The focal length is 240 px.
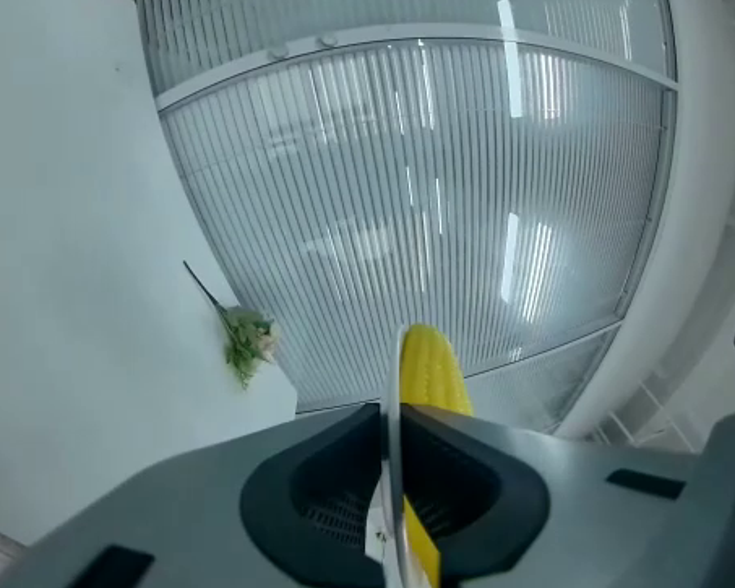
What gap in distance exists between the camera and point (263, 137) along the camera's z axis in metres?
0.44

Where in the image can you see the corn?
(430, 372)

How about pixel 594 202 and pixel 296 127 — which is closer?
pixel 296 127

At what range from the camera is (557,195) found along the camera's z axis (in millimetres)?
551

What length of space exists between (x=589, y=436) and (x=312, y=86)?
12.798ft

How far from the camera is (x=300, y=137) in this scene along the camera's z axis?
453 mm

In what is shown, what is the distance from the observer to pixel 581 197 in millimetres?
554

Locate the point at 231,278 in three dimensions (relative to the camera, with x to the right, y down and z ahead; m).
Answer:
(-0.364, -0.040, 0.615)

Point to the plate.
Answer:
(390, 463)

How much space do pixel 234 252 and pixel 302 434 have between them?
613 millimetres

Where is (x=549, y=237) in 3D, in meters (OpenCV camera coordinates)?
(0.554, -0.173, 0.626)

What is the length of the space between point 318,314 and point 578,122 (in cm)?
90.7

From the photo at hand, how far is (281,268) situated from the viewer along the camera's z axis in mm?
615

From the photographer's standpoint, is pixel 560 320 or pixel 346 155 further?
pixel 560 320

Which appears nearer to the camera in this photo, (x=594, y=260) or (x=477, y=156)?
(x=477, y=156)

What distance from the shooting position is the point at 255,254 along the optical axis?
23.07 inches

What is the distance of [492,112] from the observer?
0.43 m

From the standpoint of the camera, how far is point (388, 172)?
1.665 feet

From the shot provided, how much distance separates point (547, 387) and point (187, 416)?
1.60 metres
